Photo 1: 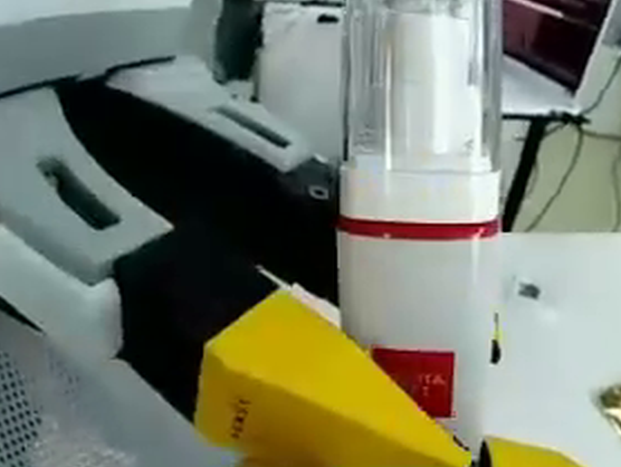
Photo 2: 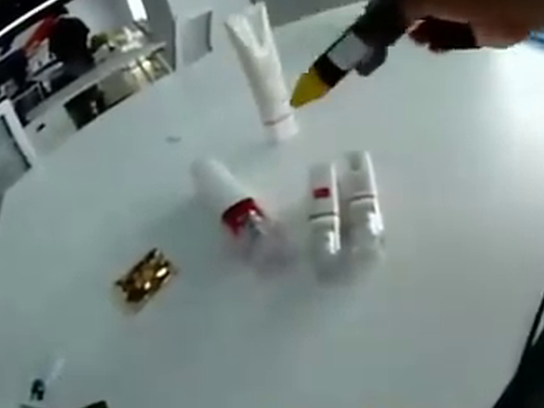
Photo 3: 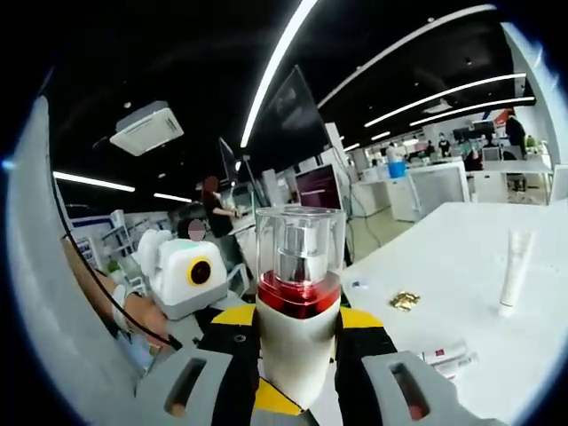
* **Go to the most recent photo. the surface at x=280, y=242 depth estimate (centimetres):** 8.2
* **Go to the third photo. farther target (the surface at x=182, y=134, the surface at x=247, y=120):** surface at x=247, y=120
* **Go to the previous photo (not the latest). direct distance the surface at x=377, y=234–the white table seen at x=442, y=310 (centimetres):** 7.9
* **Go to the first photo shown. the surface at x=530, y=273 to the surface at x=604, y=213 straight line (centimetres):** 213.7
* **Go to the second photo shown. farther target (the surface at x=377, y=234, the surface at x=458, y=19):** surface at x=377, y=234
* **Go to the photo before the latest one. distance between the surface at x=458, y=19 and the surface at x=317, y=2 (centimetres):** 320.8
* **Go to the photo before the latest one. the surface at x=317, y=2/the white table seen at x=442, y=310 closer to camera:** white table seen at x=442, y=310
